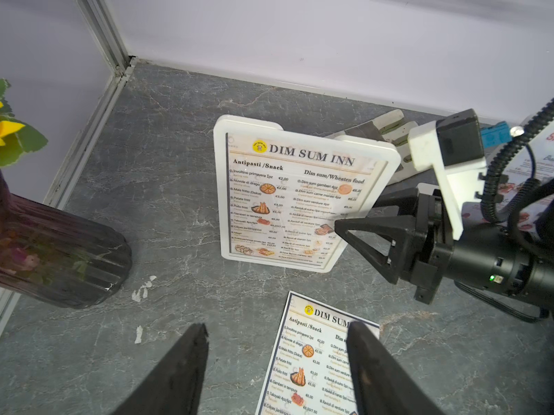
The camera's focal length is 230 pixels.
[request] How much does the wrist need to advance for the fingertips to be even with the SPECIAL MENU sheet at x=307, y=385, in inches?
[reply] 4 inches
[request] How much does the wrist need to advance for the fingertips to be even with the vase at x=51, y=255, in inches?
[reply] 5 inches
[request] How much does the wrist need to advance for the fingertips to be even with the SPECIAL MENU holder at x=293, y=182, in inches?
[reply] 6 inches
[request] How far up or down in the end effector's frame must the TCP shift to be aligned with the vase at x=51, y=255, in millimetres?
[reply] 67 millimetres down
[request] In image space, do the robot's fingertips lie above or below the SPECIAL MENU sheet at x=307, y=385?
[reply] above
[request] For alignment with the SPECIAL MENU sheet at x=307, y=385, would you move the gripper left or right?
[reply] right
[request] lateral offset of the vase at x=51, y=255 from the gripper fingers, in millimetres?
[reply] 231 millimetres left
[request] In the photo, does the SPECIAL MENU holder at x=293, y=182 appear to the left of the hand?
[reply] no
